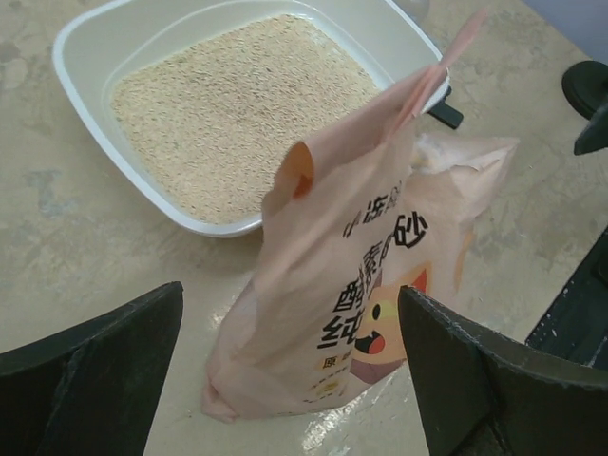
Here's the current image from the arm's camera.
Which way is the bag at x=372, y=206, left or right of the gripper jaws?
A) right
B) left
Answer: A
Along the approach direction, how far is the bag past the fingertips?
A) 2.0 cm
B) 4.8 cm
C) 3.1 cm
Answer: C
